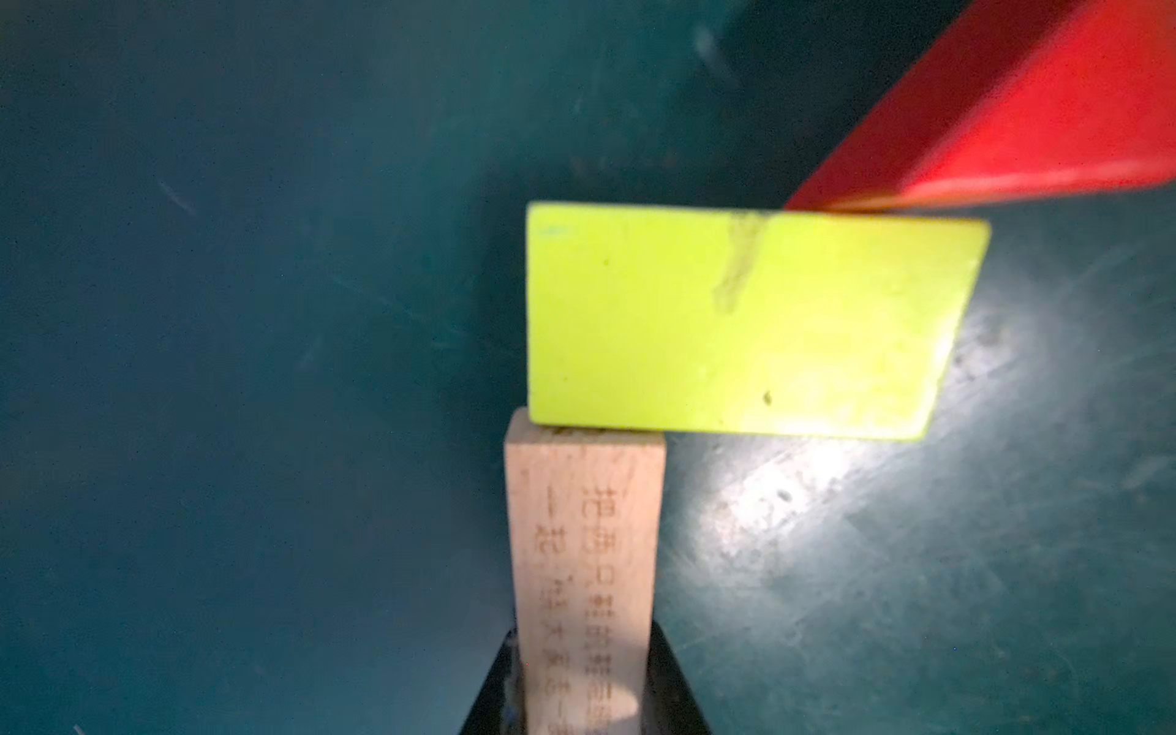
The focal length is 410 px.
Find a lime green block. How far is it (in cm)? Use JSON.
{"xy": [708, 320], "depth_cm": 5.8}
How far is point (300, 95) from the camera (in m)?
0.063
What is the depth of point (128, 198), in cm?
6.9
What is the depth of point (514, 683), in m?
0.074
